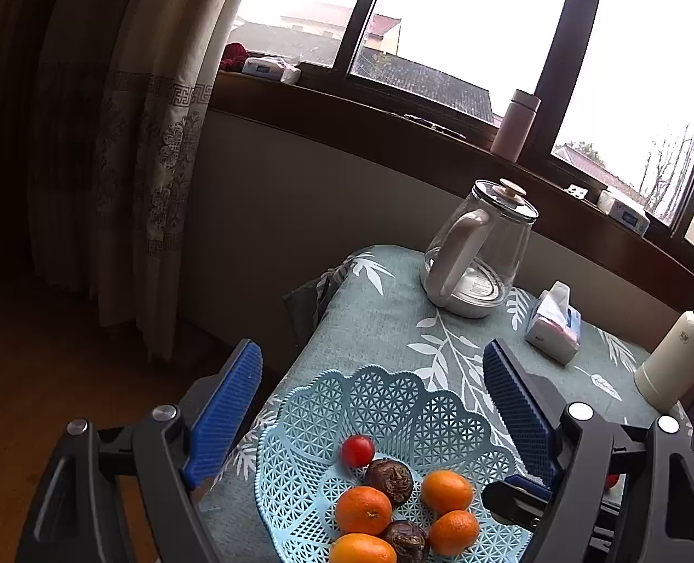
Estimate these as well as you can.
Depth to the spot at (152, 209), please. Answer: 75.0 centimeters
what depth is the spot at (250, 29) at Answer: 75.3 centimeters
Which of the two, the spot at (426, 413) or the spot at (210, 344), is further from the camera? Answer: the spot at (210, 344)
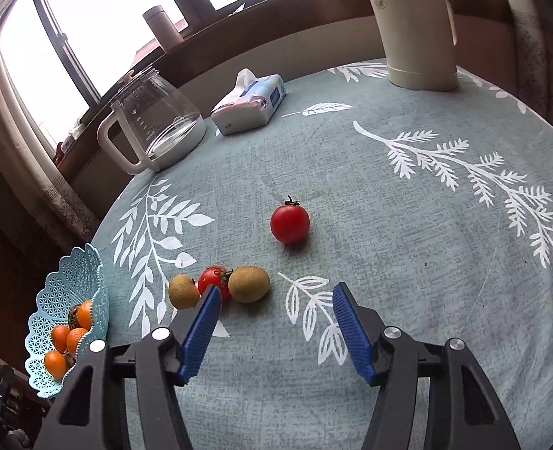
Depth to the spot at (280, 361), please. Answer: 12.3 centimeters
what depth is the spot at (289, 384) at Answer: 11.2 centimeters
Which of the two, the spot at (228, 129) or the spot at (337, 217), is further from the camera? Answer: the spot at (228, 129)
